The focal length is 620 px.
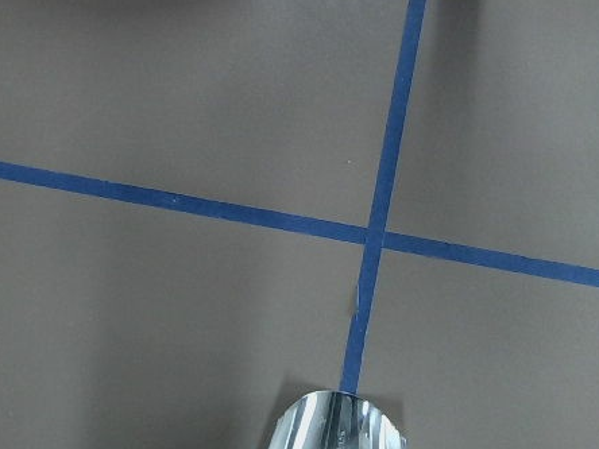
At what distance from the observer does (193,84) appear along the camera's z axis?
36.6cm

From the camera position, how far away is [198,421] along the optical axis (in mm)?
364

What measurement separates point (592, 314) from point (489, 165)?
104mm

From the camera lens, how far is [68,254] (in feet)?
1.197

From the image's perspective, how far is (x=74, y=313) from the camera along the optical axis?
0.364 m

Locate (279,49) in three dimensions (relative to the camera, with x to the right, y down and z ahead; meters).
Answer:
(-0.012, -0.104, 0.366)

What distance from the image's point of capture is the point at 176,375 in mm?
364

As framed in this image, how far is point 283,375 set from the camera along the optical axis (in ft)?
1.194

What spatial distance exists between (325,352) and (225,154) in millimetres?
129

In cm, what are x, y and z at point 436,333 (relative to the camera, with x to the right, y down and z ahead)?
(7.9, 6.3, 36.4)

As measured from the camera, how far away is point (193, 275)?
14.36 inches

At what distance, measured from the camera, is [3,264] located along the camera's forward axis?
1.197ft

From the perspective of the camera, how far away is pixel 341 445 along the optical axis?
13.62 inches

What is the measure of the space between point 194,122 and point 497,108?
0.586 ft

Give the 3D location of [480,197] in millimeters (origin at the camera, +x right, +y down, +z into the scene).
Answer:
(106, -16, 365)

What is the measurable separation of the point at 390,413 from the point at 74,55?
27.9cm

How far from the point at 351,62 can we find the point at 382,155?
0.058m

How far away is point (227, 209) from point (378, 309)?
0.345ft
